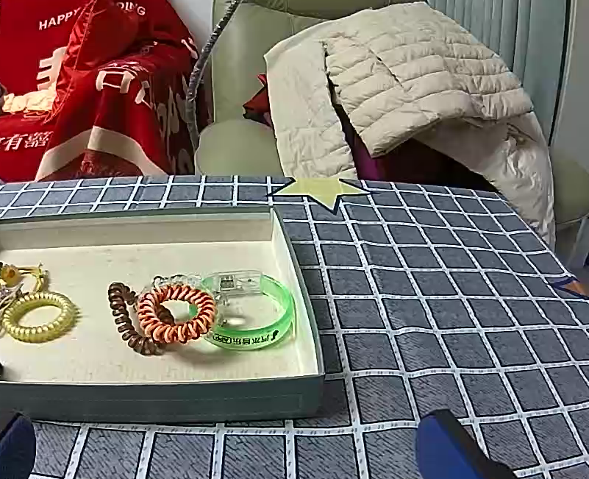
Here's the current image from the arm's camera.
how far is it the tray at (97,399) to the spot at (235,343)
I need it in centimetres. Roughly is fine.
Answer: 10 cm
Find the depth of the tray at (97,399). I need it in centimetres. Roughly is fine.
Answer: 21 cm
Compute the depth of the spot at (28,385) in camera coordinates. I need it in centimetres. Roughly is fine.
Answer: 20 cm
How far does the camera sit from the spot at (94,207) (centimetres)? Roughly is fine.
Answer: 46 cm
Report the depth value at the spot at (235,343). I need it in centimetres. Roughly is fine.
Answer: 29 cm
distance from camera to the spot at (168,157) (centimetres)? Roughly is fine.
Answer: 100 cm
